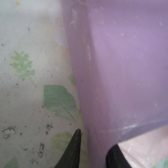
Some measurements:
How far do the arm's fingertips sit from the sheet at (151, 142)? 9.3 cm
